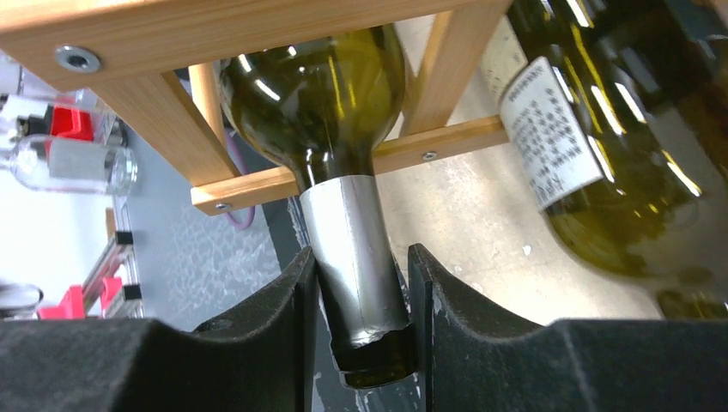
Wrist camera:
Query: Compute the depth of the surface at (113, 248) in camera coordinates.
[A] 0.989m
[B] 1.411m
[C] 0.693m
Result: C
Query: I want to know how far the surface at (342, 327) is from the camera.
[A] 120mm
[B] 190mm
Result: A
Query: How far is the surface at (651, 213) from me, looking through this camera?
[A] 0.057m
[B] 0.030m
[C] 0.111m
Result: C
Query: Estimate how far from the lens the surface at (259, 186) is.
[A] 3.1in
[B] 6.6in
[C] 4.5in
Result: B
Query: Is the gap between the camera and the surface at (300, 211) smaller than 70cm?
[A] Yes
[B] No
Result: A
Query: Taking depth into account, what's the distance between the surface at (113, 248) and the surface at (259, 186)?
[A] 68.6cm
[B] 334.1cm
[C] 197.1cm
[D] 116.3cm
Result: A
